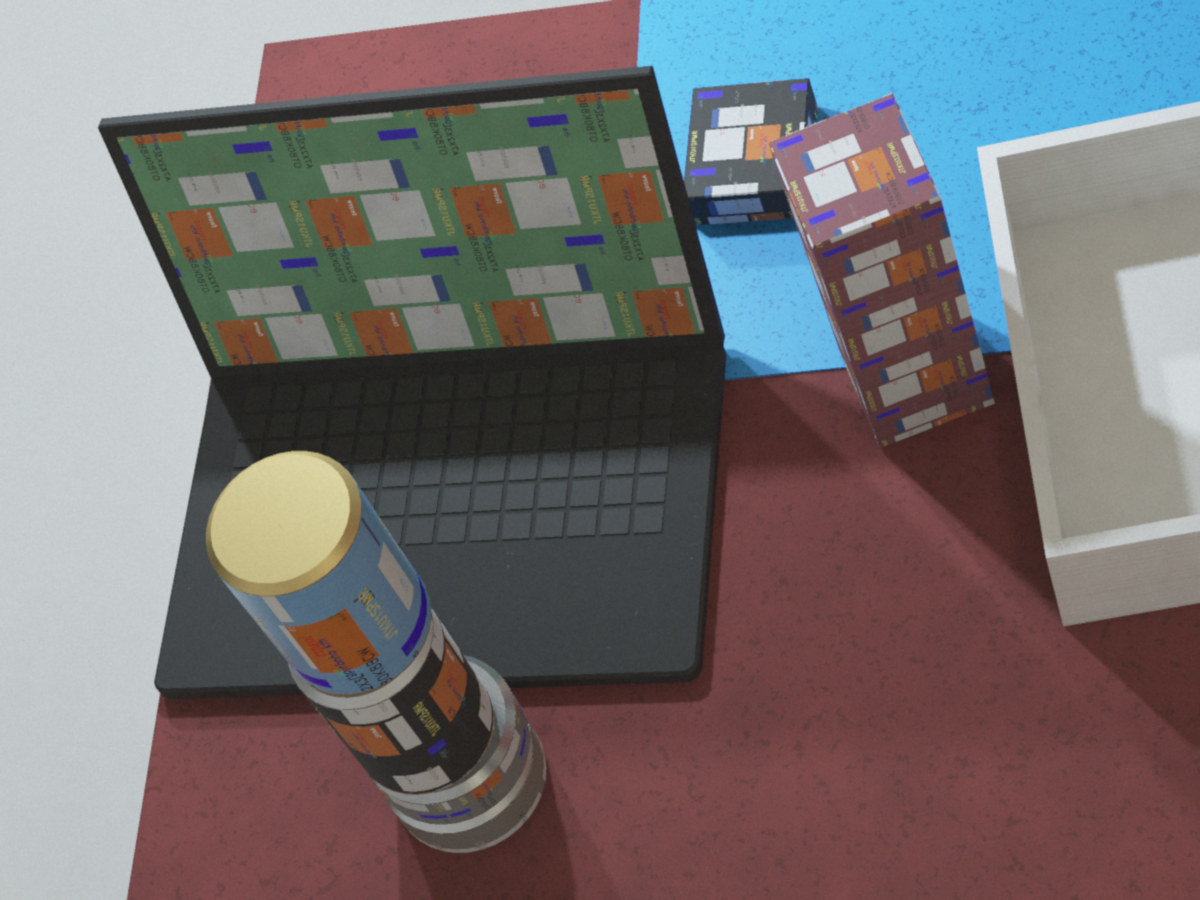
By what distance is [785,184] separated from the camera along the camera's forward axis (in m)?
1.347

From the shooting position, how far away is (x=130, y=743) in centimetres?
240.3

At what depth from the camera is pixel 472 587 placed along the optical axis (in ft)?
4.887

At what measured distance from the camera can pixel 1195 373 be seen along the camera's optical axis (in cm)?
145.1

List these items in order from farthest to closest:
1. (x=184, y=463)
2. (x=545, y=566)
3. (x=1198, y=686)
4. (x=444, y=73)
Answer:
1. (x=184, y=463)
2. (x=444, y=73)
3. (x=545, y=566)
4. (x=1198, y=686)

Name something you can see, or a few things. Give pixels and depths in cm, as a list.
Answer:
- box (740, 148): 157.7 cm

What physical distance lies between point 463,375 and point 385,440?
0.194 ft

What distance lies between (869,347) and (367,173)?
0.969 feet

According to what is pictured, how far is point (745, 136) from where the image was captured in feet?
5.186

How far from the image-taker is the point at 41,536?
2.547m

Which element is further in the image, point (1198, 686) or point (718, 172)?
point (718, 172)

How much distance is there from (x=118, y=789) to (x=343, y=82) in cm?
88.6

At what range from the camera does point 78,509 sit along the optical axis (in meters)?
2.552

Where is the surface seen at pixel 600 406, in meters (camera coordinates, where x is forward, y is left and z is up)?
(1.528, 0.000, 0.025)

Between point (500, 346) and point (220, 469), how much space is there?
0.592 ft

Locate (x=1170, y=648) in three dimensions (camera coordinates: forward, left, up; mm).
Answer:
(1378, -292, -102)

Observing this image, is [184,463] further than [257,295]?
Yes

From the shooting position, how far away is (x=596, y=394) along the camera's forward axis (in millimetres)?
1533
